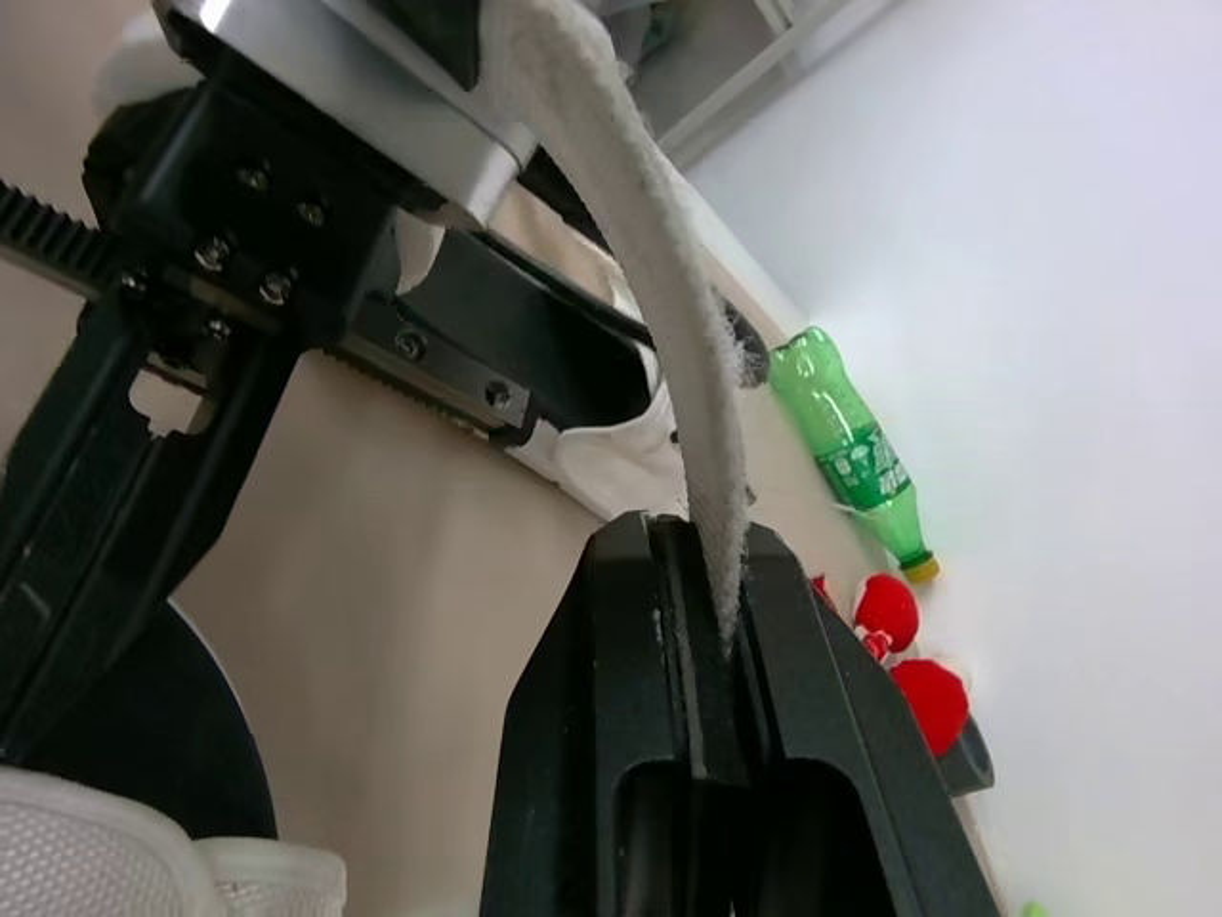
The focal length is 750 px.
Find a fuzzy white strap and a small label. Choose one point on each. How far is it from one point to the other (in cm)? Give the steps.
Fuzzy white strap: at (592, 151), depth ≈ 6.7 cm
Small label: at (863, 472), depth ≈ 61.9 cm
Difference in the image plane ≈ 21.0 cm
Depth difference = 61.9 − 6.7 = 55.2 cm
Straight-line distance = √(difference in the image plane² + depth difference²) = √(21.0² + 55.2²) = 59.1 cm
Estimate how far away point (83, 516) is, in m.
0.105
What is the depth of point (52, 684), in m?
0.097
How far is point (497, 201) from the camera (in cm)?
10.4
